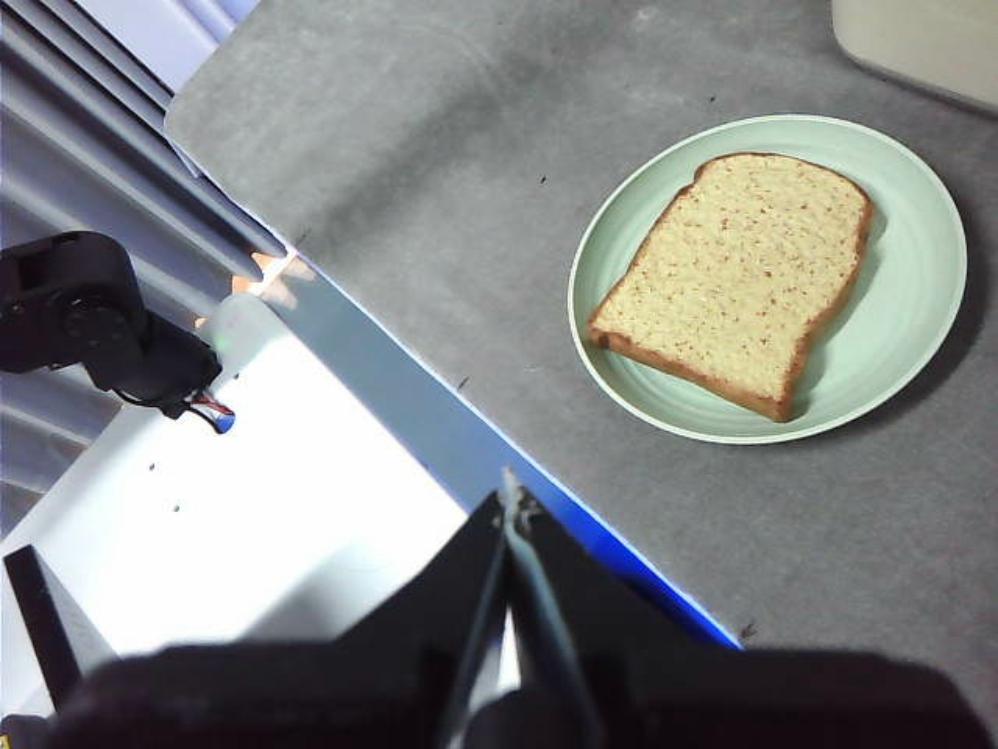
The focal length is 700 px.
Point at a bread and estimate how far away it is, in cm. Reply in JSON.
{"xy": [746, 264], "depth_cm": 37.8}
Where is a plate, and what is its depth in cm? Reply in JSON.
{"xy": [895, 320], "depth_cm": 35.0}
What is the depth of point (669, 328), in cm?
37.5
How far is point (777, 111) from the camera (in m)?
0.434
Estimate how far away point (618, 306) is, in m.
0.392
